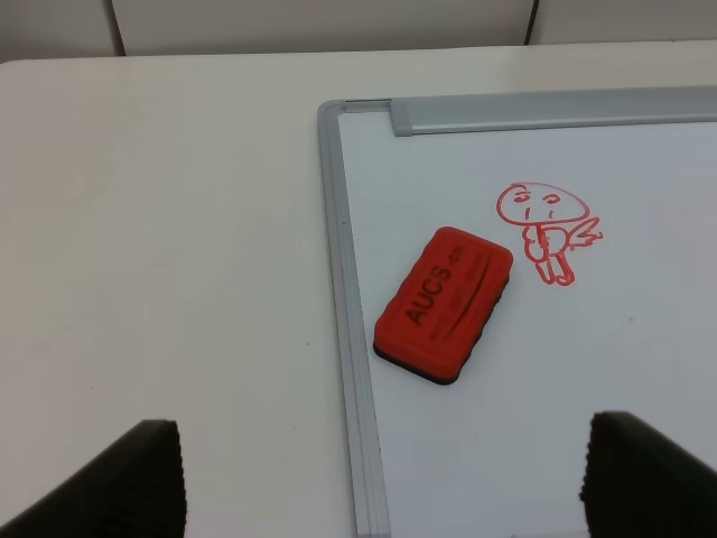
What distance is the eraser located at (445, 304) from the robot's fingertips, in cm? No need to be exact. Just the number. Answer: 31
